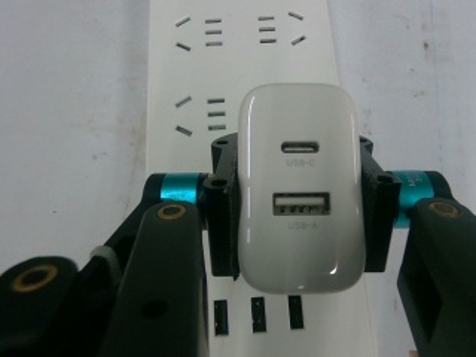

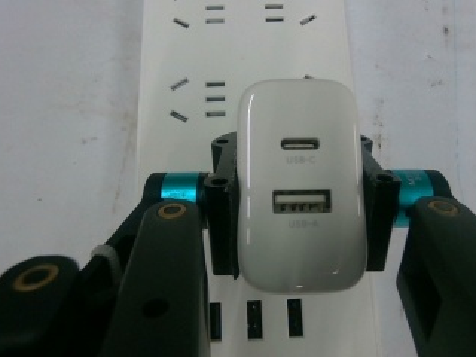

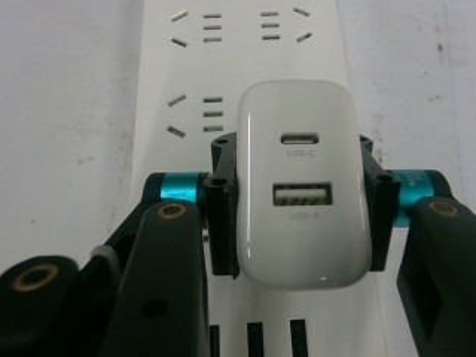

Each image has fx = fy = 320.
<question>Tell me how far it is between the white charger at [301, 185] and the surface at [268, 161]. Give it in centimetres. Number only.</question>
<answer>1.1</answer>
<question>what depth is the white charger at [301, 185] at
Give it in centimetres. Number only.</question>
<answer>8.3</answer>
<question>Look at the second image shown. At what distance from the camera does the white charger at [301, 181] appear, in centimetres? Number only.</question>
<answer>8.7</answer>
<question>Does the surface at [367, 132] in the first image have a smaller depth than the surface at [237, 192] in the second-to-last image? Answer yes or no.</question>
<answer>no</answer>
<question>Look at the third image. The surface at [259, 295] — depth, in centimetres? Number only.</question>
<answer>10.7</answer>
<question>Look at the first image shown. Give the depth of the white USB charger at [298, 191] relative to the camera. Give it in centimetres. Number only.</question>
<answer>8.7</answer>
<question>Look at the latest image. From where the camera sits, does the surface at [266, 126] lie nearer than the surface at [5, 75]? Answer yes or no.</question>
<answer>yes</answer>
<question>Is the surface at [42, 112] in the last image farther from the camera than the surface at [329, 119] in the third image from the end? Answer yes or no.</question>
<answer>yes</answer>
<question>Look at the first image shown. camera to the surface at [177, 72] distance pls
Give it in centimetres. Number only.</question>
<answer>14.9</answer>
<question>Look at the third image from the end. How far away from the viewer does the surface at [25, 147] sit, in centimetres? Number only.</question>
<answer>17.6</answer>
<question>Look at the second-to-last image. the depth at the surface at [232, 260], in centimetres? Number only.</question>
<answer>9.0</answer>
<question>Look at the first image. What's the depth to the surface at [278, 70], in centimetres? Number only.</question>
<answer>14.6</answer>
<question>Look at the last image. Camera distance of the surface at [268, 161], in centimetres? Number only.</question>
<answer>8.7</answer>
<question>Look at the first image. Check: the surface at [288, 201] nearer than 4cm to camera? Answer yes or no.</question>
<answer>no</answer>
